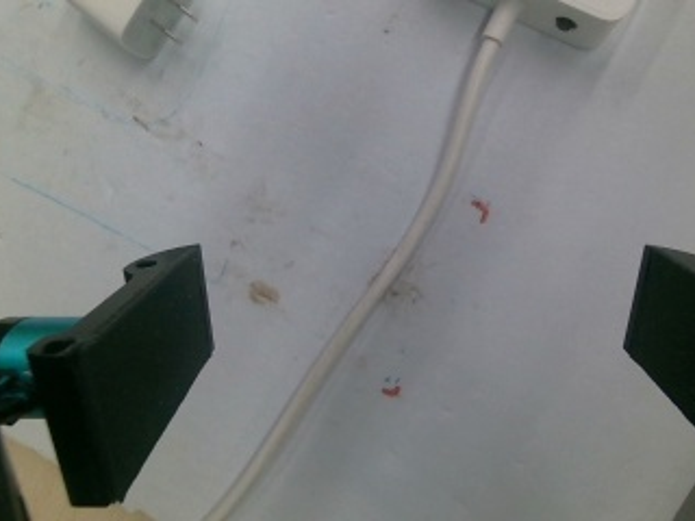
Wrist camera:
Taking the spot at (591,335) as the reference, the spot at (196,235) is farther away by 1.2in.
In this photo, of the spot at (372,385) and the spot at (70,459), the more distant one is the spot at (372,385).
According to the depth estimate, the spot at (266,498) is 9.6in from the camera.
